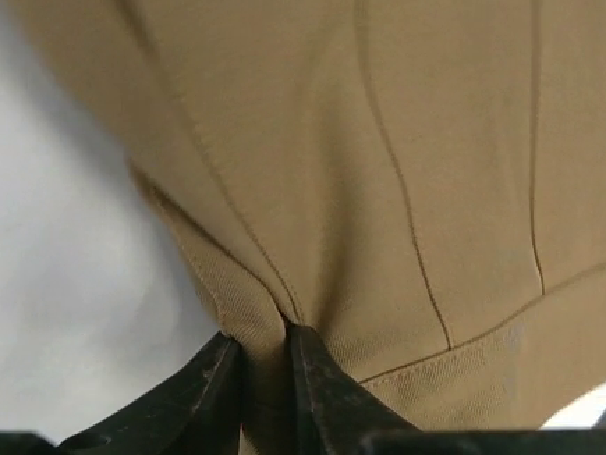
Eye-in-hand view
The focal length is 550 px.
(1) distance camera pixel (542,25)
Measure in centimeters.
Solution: 17.1 cm
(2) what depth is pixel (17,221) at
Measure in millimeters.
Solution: 127 mm
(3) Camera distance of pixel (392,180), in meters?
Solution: 0.160 m
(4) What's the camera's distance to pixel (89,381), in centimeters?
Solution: 14.8 cm
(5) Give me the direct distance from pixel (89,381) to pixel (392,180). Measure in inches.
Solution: 4.1 in
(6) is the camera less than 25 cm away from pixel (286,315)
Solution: yes
